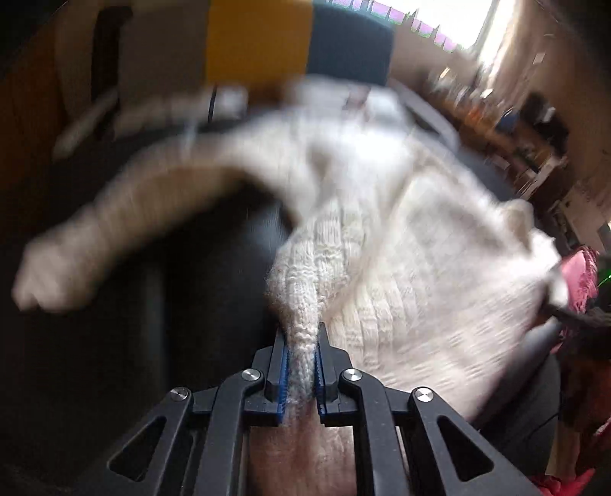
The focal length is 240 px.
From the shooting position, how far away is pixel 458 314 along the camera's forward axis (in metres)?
0.158

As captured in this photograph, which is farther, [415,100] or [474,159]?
[415,100]

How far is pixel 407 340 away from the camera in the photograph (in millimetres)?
145

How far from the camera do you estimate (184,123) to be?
336mm

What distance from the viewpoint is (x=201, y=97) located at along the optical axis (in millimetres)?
559

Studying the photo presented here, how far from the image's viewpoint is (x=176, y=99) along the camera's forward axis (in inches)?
21.42

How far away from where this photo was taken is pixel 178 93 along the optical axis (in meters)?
0.579

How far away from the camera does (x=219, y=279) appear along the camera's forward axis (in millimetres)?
201

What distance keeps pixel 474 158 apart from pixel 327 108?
476 millimetres

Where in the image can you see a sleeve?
[88,244]

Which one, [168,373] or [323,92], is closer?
[168,373]

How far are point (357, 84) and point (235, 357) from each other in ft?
3.444

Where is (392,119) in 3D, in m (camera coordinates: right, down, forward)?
(0.322, -0.537, 0.687)

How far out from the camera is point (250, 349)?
171 mm

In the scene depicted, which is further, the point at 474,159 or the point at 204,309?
the point at 474,159

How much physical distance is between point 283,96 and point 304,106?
11.3cm

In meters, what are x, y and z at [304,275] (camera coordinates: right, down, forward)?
(0.001, 0.004, 0.125)

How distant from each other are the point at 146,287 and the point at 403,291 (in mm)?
222
